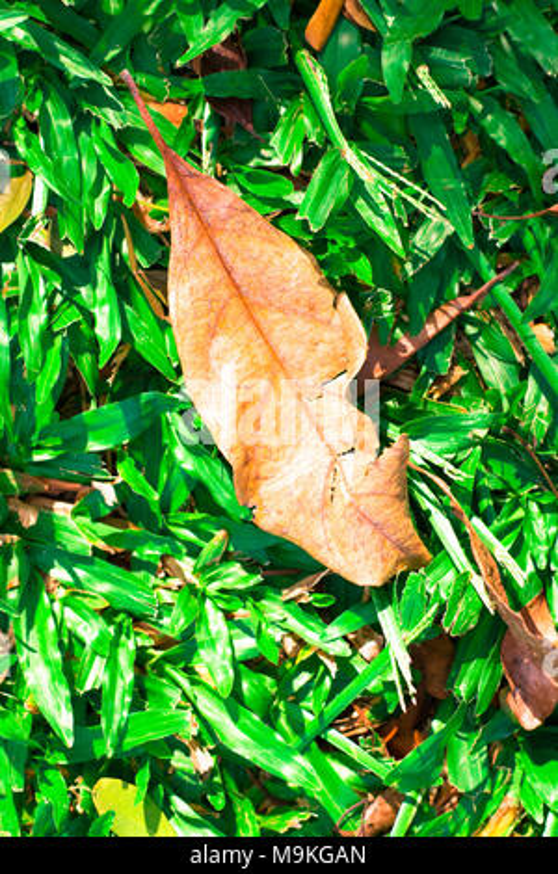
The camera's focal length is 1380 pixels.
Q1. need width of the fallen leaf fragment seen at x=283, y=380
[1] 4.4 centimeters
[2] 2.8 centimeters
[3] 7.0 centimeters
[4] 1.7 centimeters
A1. [1] 4.4 centimeters

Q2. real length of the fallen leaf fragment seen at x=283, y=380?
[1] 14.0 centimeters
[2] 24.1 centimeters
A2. [1] 14.0 centimeters

